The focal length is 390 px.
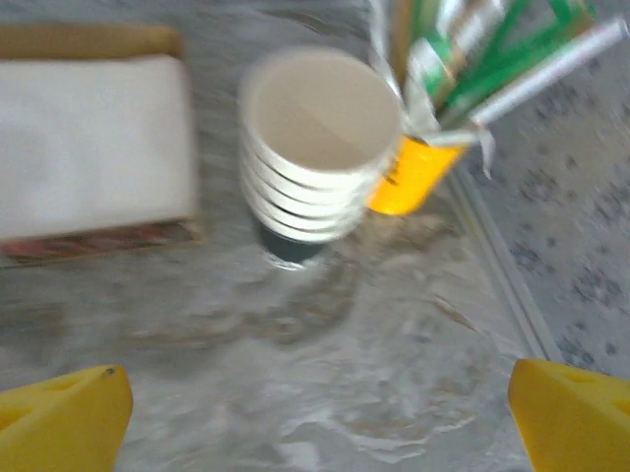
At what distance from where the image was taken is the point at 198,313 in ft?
1.07

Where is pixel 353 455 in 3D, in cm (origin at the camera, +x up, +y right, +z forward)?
(-17.5, 3.0, 30.4)

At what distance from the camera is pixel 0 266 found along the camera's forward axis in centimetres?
31.4

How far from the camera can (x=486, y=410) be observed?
33.7 cm

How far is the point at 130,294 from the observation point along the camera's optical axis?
32.3 cm

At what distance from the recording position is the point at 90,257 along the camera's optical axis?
13.02 inches

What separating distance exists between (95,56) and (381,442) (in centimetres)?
44.8

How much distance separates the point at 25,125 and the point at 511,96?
410mm

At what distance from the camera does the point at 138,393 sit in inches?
11.61

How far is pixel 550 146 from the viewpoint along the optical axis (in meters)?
0.39

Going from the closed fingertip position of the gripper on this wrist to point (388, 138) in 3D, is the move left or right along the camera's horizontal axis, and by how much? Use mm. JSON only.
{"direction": "right", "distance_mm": 38}

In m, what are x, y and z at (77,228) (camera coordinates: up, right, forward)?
(0.006, -0.192, 0.307)

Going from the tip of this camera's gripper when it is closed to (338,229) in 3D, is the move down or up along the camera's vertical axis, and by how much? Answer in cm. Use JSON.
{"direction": "up", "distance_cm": 4.0}

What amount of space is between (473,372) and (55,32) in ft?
1.64

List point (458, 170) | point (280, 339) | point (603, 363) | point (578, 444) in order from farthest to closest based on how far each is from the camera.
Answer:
point (458, 170) > point (603, 363) > point (280, 339) > point (578, 444)

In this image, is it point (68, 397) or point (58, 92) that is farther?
point (58, 92)

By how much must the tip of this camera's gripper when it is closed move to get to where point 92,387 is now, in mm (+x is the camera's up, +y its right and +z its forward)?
(3, -48, -13)

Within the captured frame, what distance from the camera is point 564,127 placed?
372 millimetres

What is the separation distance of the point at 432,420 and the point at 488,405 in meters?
0.06

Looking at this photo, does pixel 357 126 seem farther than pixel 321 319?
No

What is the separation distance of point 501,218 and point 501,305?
0.13 meters

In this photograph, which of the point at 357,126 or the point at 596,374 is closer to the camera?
the point at 596,374

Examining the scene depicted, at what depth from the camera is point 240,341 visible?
324mm

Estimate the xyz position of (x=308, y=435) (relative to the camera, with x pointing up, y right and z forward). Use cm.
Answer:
(-15.8, -0.6, 30.4)

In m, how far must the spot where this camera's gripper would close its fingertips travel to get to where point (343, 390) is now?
0.25

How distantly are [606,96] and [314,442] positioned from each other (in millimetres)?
382

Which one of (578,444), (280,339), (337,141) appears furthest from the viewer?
(280,339)
